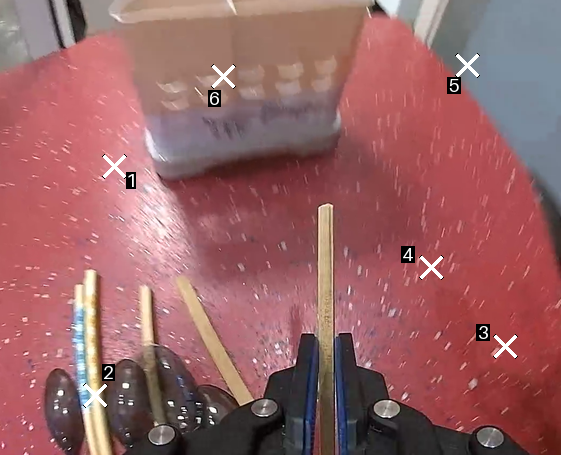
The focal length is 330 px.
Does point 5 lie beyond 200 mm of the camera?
Yes
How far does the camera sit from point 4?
The depth is 194 mm.
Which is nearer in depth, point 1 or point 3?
Closer: point 3
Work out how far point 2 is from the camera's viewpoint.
That's 140 mm.
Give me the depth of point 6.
It's roughly 169 mm from the lens.
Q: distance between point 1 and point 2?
Roughly 166 mm in a straight line.
